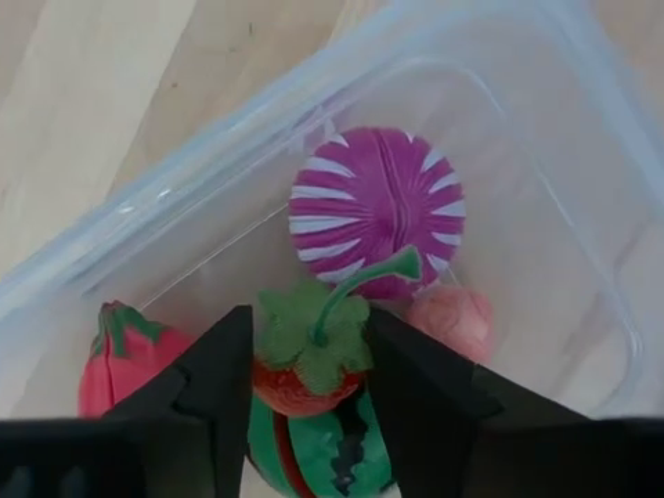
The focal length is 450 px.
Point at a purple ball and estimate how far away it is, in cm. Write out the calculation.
Location: (375, 202)
Edge pixels: (295, 181), (460, 241)
Size in the image = √((460 - 295)² + (241 - 181)²) = 176 px
Actual size ≈ 5.1 cm
Distance = focal length · actual size / size in the image = 450 · 5.1 / 176 = 13.0 cm
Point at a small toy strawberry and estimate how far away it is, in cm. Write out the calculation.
Location: (311, 354)
Edge pixels: (325, 285), (357, 387)
Size in the image = √((357 - 325)² + (387 - 285)²) = 107 px
Actual size ≈ 2.4 cm
Distance = focal length · actual size / size in the image = 450 · 2.4 / 107 = 10.1 cm
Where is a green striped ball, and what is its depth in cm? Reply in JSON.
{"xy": [317, 455], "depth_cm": 11.0}
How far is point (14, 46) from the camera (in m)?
0.158
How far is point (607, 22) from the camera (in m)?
0.164
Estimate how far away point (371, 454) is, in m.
0.110
